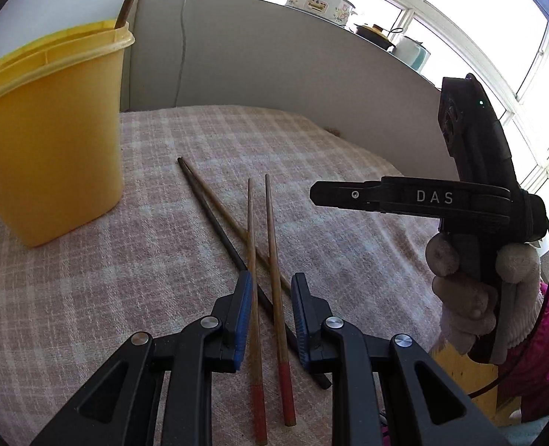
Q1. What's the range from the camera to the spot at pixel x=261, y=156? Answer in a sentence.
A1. It's 0.264 metres away.

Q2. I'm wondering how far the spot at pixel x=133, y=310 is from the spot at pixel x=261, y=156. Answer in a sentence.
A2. It's about 0.212 metres.

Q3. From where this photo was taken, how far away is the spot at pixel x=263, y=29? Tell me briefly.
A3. Estimated at 0.297 metres.

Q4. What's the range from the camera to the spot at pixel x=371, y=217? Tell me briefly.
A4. Depth: 0.263 metres.

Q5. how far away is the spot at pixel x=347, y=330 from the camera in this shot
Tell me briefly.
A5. Close to 0.072 metres.

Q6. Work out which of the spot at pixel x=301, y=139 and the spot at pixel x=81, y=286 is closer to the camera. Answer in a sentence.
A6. The spot at pixel x=81, y=286 is the nearer one.

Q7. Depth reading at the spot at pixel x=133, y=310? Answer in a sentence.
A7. I'd say 0.125 metres.

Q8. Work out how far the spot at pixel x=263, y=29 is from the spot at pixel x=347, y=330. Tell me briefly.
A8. Roughly 0.442 metres.

